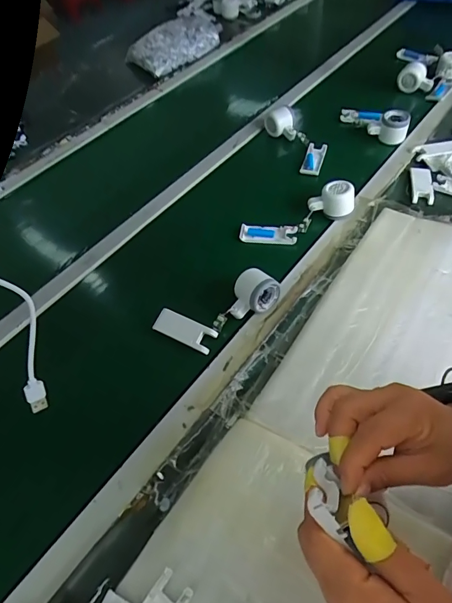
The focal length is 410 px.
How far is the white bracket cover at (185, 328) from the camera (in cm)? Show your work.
Endpoints: (154, 323), (209, 351)
Actual span ≈ 9.8 cm
Span in the image = √((209 - 154)² + (351 - 323)²) = 62 px
Distance = focal length × actual span / span in the image = 410 × 9.8 / 62 = 64.8 cm
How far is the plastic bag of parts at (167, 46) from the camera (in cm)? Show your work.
Endpoints: (126, 62), (210, 20)
Actual span ≈ 28.5 cm
Span in the image = √((210 - 126)² + (62 - 20)²) = 94 px
Distance = focal length × actual span / span in the image = 410 × 28.5 / 94 = 124.3 cm
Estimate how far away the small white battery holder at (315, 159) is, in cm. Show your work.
Endpoints: (323, 143), (312, 175)
Actual span ≈ 7.4 cm
Span in the image = √((323 - 312)² + (175 - 143)²) = 34 px
Distance = focal length × actual span / span in the image = 410 × 7.4 / 34 = 89.2 cm
